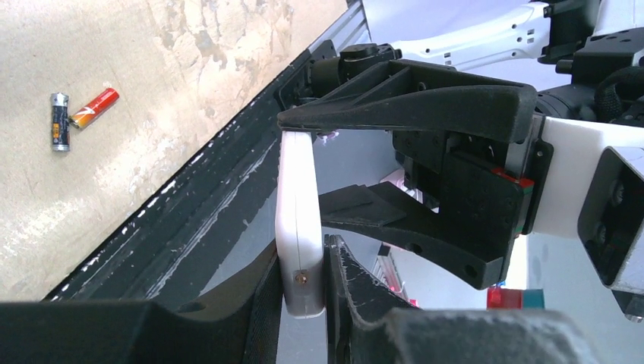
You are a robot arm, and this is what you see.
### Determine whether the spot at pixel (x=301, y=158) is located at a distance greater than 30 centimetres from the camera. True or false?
false

